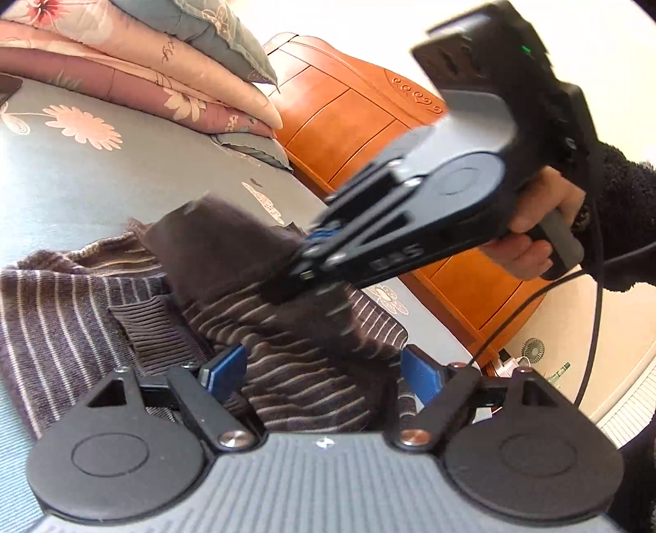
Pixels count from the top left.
From where the picture was taken, pixel (x=313, y=272) is about 15.0 centimeters away.
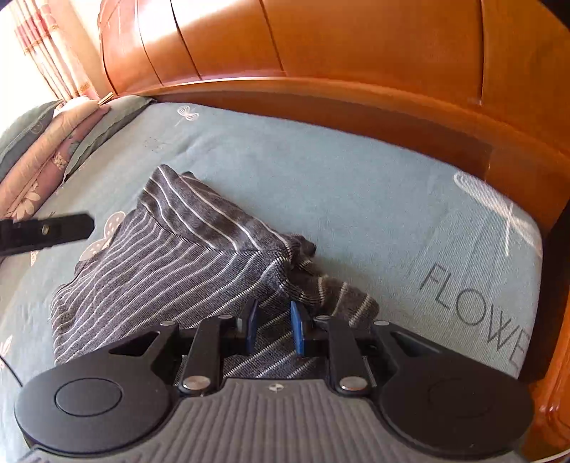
From where the picture was taken, pixel (x=268, y=114) is about 38.0 centimeters away.
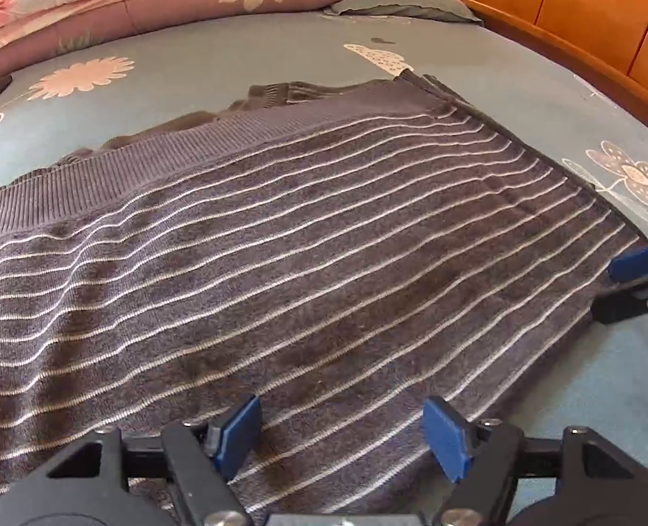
From where the picture was taken, pixel (x=409, y=204) is about 24.2 centimeters away.
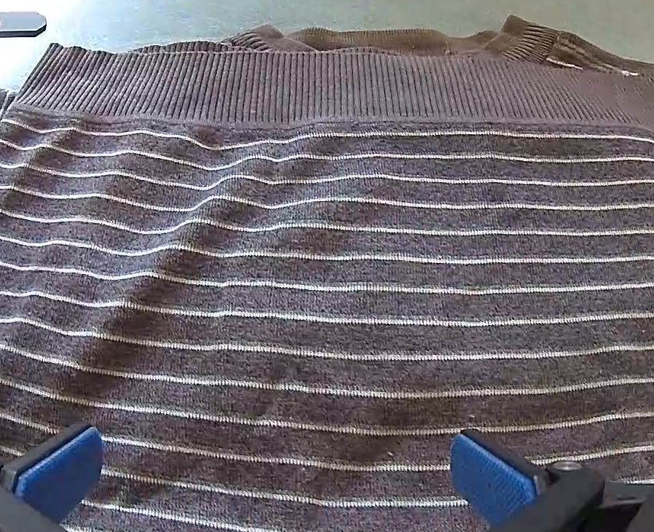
From where the picture was taken, pixel (x=587, y=272) is about 22.9 centimeters away.
